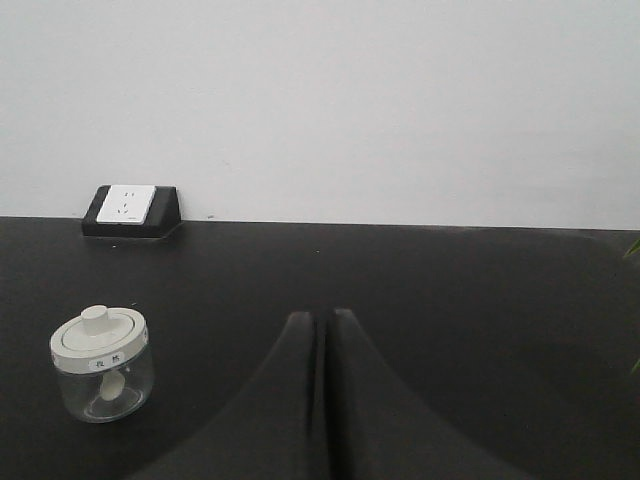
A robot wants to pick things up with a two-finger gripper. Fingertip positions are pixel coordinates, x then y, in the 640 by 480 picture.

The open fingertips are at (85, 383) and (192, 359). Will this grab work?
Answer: No

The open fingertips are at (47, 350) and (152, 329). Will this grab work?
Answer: Yes

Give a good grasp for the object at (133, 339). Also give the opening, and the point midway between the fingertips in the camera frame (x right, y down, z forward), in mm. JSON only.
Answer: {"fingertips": [[45, 357], [152, 328]], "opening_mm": 90, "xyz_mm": [-201, 107, 451]}

